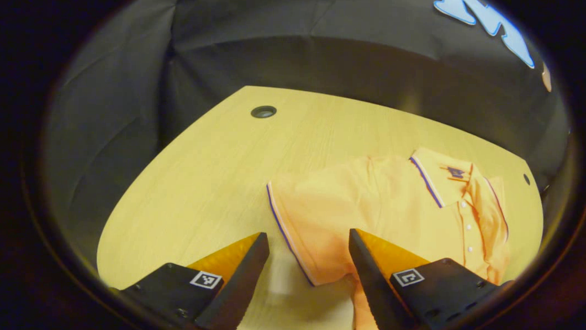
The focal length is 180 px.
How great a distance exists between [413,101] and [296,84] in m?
0.329

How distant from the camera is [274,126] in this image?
0.324m

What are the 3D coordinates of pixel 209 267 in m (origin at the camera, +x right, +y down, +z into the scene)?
(-0.053, 0.072, 0.083)

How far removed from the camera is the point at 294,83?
45.1cm

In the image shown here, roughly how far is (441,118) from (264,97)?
0.501 metres

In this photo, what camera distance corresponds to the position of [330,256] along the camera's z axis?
0.154 meters

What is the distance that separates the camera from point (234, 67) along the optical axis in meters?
0.463

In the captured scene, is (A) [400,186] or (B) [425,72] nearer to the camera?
(A) [400,186]

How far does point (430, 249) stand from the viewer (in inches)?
5.57

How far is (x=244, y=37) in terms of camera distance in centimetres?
37.1

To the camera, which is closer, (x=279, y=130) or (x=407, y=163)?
(x=407, y=163)

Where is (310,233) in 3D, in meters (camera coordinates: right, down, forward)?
(0.017, 0.083, 0.174)

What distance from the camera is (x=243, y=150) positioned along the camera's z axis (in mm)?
274

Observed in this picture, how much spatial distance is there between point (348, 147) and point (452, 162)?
22.9 centimetres

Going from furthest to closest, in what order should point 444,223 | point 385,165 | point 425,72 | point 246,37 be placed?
point 246,37 > point 425,72 > point 385,165 > point 444,223

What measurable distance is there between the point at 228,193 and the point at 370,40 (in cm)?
45.4

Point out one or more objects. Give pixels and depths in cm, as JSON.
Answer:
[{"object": "orange polo shirt", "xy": [374, 203], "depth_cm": 20.1}, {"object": "wooden table", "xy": [203, 176], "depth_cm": 23.3}]

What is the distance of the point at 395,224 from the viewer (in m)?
0.175
